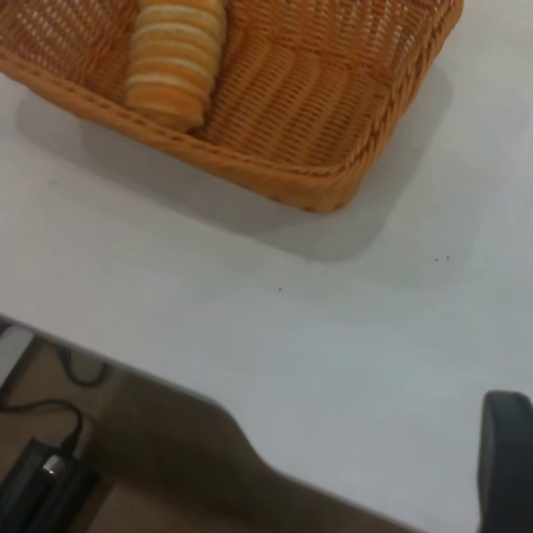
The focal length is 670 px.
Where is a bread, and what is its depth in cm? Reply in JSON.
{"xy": [179, 33], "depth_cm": 47.7}
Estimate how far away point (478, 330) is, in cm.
44.3
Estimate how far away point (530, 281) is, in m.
0.46
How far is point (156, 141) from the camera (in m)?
0.41
